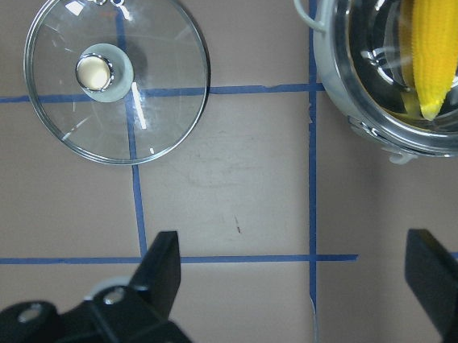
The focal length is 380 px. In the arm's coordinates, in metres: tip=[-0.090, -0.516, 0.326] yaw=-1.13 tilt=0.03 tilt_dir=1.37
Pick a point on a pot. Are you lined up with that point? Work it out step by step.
Pot: pixel (363, 60)
Spot straight below the gripper: (286, 130)
Gap right in the image ≈ 0.086 m
Gap up in the image ≈ 0.084 m
Image right, in the arm's axes = (cos(yaw), sin(yaw)) = (cos(-1.13), sin(-1.13)) = (0.427, -0.904)
Image up, in the arm's axes = (-sin(yaw), cos(yaw)) = (0.904, 0.427)
Move = gap right × image right + gap up × image up = 0.086 × (0.427, -0.904) + 0.084 × (0.904, 0.427) = (0.113, -0.042) m
New position = tip + move = (-0.090, -0.516) + (0.113, -0.042) = (0.023, -0.558) m
Distance to move = √(0.113² + (-0.042)²) = 0.121 m
Lined up (within 0.02 m)? 0.121 ≥ 0.02, so no
